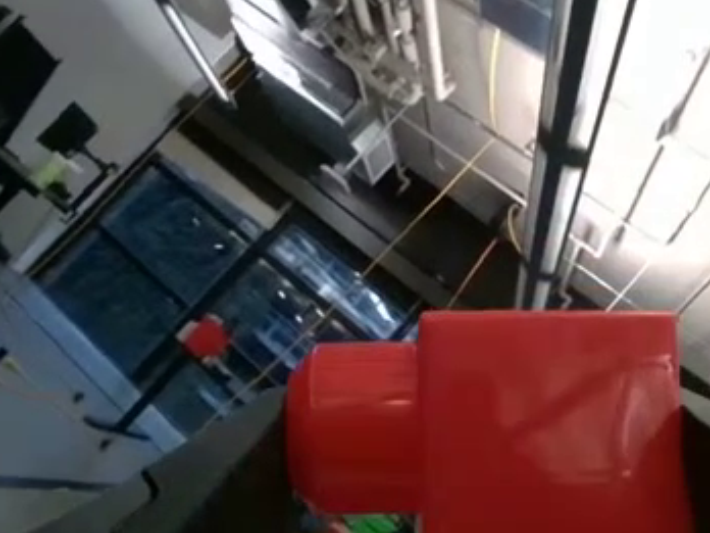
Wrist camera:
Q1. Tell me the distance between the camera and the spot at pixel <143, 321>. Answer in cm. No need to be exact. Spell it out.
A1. five hundred four centimetres

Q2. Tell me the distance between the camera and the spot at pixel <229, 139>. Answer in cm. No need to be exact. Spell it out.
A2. five hundred forty centimetres

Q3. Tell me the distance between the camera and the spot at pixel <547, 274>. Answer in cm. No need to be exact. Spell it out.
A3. three hundred twenty-eight centimetres

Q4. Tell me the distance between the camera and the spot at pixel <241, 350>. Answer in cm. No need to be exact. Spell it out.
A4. four hundred ninety centimetres

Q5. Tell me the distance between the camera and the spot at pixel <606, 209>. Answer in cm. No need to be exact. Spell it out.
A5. three hundred seventy-two centimetres

